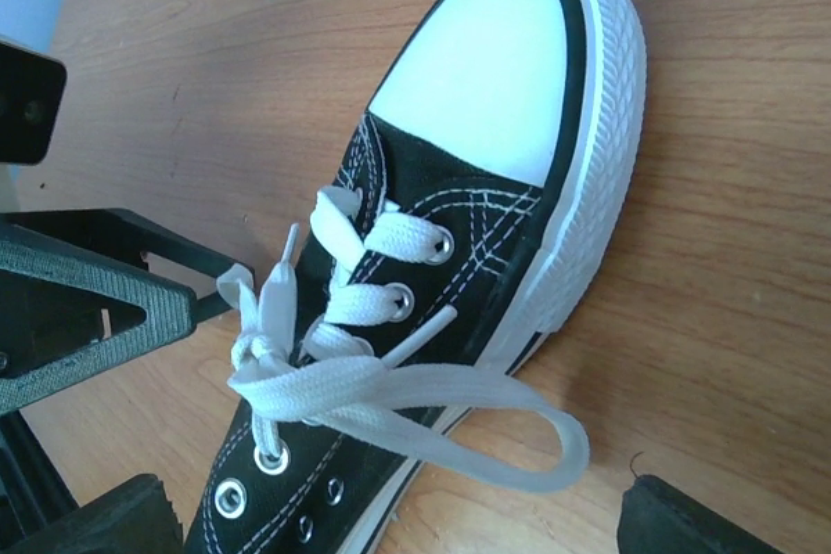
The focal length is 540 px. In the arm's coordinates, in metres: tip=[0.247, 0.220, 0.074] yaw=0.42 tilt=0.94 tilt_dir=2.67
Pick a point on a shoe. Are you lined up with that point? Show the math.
Shoe: at (463, 222)
Going straight down, the gripper lands at: (555, 483)
Error right in the image ≈ -0.001 m
Error up in the image ≈ 0.062 m
Image right, in the arm's axes = (cos(yaw), sin(yaw)) = (cos(0.42), sin(0.42)) = (0.913, 0.408)
Image up, in the arm's axes = (-sin(yaw), cos(yaw)) = (-0.408, 0.913)
Move = error right × image right + error up × image up = -0.001 × (0.913, 0.408) + 0.062 × (-0.408, 0.913) = (-0.026, 0.056) m
Target = tip + move = (0.247, 0.220) + (-0.026, 0.056) = (0.221, 0.276) m
Distance to move = √((-0.026)² + 0.056²) = 0.062 m
Lined up (within 0.02 m)? 0.062 ≥ 0.02, so no
